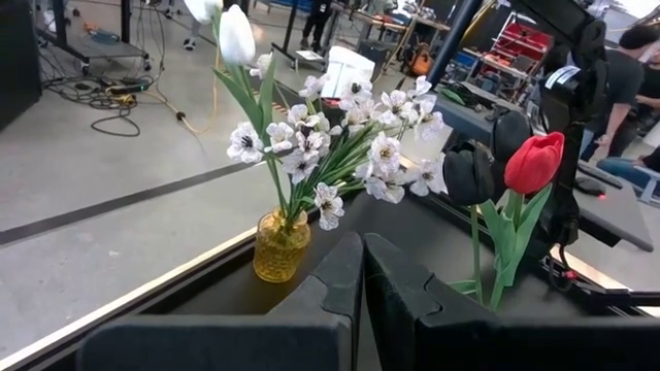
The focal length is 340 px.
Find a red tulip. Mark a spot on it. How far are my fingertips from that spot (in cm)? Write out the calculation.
Where the fingertips would meet: pixel (364, 247), depth ≈ 11.0 cm
Red tulip: pixel (532, 165), depth ≈ 23.2 cm
Ahead = object depth - fingertip depth = 23.2 - 11.0 = 12.2 cm
Right of the fingertips ≈ 13.0 cm
Down from the fingertips ≈ -3.5 cm
Distance = √(ahead² + right² + down²) = √(12.2² + 13.0² + (-3.5)²) = 18.2 cm
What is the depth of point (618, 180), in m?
1.237
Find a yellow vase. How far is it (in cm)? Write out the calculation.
Location: (283, 240)
Edge pixels: (256, 243), (305, 249)
Span in the image = √((305 - 256)² + (249 - 243)²) = 49 px
Real span ≈ 6.4 cm
Depth = focal length × real span / span in the image = 340 × 6.4 / 49 = 44.4 cm
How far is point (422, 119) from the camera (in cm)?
29.6
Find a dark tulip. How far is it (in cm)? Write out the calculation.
Location: (466, 166)
Edge pixels: (461, 144), (473, 204)
Span in the image = √((473 - 461)² + (204 - 144)²) = 61 px
Real span ≈ 4.5 cm
Depth = focal length × real span / span in the image = 340 × 4.5 / 61 = 25.1 cm
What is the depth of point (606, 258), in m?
2.704
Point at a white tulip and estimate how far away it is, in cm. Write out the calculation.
Location: (237, 37)
Edge pixels: (219, 39), (252, 32)
Span in the image = √((252 - 219)² + (39 - 32)²) = 34 px
Real span ≈ 3.0 cm
Depth = focal length × real span / span in the image = 340 × 3.0 / 34 = 30.0 cm
